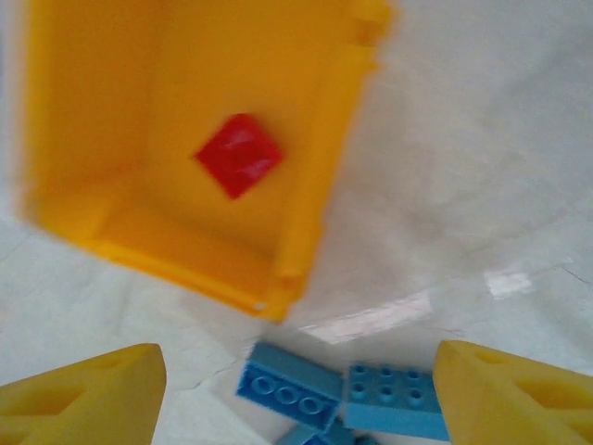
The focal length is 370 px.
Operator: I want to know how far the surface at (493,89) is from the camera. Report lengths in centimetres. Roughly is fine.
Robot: About 17 cm.
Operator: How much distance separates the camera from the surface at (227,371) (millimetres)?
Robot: About 260 mm.
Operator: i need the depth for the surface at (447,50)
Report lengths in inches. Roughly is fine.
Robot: About 7 in.
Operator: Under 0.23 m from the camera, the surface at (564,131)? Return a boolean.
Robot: True
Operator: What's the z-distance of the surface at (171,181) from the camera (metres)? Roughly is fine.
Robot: About 0.22 m.
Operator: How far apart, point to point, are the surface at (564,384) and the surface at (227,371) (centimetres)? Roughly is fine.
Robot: About 23 cm.
